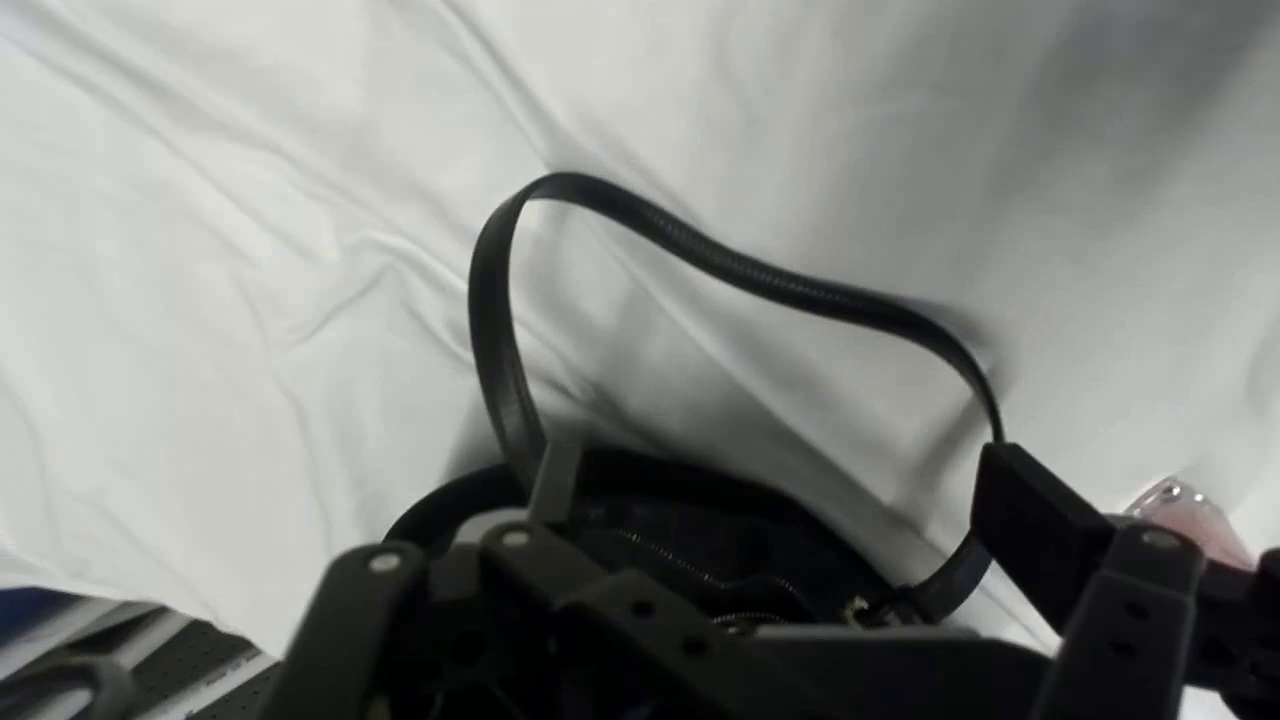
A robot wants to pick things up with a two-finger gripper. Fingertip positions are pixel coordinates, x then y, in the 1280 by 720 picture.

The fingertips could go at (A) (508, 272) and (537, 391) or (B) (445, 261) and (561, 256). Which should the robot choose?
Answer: B

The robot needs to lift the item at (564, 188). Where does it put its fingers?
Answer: [[461, 305], [563, 302]]

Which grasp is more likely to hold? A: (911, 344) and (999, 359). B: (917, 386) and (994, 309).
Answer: B

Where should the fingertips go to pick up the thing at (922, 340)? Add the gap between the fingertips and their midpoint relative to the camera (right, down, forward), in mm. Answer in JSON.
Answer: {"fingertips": [[925, 377], [986, 324]], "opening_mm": 32, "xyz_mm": [129, -5, 304]}

